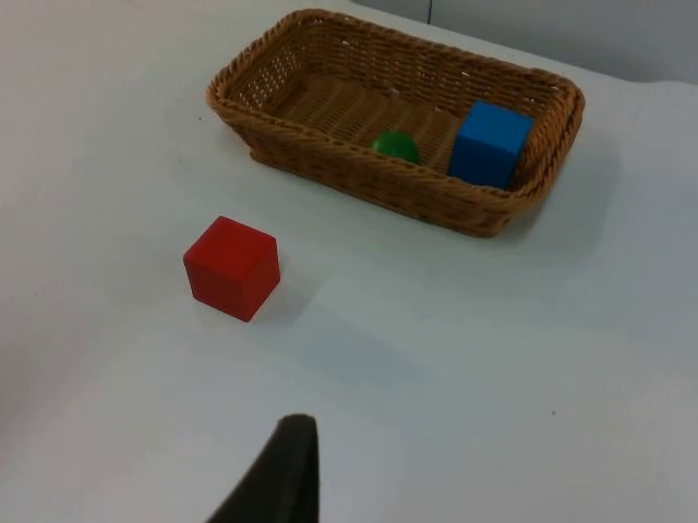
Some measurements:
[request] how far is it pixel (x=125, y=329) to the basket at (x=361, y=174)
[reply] about 0.217 m
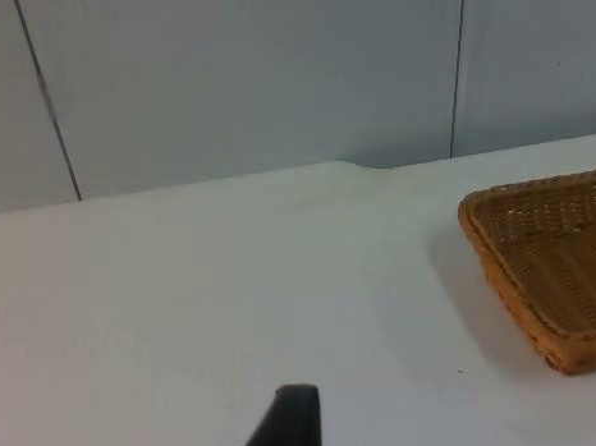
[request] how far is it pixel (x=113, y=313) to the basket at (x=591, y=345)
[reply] about 0.388 m
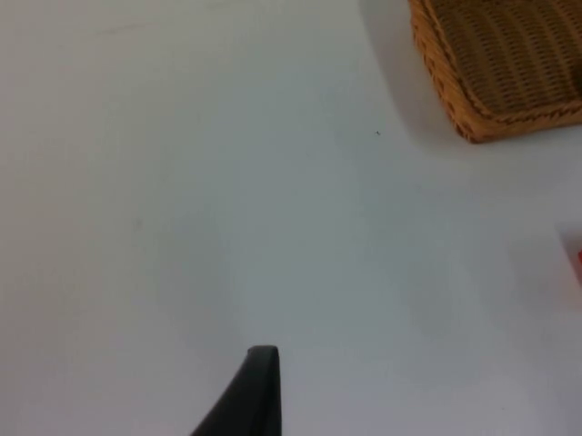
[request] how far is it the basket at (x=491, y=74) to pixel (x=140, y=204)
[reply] about 0.321 m
